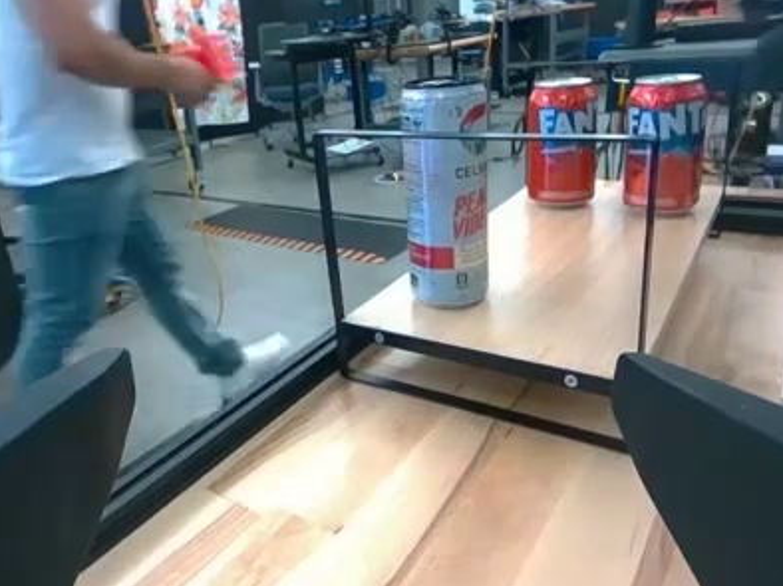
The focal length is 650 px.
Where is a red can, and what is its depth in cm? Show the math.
Location: (565, 98)
Endpoints: (562, 80), (562, 205)
Size in the image = 205 - 80 = 125 px
Real size ≈ 12.0 cm
Depth = focal length · real size / size in the image = 650 · 12.0 / 125 = 62.4 cm
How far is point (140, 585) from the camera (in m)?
0.306
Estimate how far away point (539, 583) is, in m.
0.286
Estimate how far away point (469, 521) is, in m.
0.325
